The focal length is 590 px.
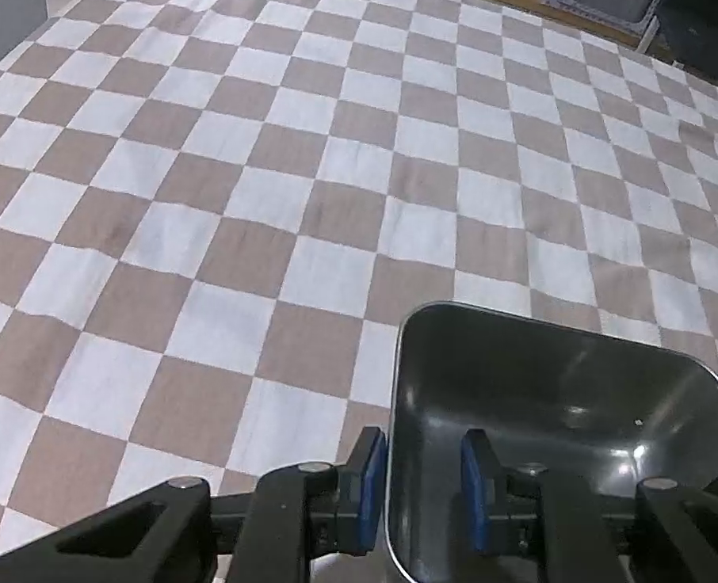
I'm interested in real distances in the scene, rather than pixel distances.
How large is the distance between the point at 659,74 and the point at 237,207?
1.394 ft

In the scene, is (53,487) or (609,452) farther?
(609,452)

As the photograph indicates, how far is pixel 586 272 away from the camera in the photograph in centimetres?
29.9

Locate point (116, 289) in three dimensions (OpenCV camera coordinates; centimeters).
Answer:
(-10.7, -0.1, 24.6)

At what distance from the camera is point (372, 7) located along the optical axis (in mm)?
450

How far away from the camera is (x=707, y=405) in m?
0.191

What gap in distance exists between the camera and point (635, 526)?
3.32 inches

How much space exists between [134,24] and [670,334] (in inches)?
16.22

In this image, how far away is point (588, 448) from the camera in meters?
0.218

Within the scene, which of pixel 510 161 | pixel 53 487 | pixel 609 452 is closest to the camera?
pixel 53 487

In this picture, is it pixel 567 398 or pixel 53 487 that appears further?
pixel 567 398

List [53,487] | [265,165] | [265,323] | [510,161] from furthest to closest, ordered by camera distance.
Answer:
1. [510,161]
2. [265,165]
3. [265,323]
4. [53,487]

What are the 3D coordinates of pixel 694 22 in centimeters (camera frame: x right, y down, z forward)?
(107.8, -90.7, 158.0)

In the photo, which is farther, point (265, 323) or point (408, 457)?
point (265, 323)

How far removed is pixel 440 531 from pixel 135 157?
239 mm

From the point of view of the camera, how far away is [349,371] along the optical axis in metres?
0.240

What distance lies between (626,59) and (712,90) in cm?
10.4

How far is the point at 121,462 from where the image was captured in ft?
0.655

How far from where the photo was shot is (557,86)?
1.385 ft

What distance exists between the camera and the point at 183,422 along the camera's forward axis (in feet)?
0.703

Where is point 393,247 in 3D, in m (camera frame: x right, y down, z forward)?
(0.017, -0.021, 0.287)

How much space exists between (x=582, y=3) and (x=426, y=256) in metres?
1.890

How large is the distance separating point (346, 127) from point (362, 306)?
130 mm
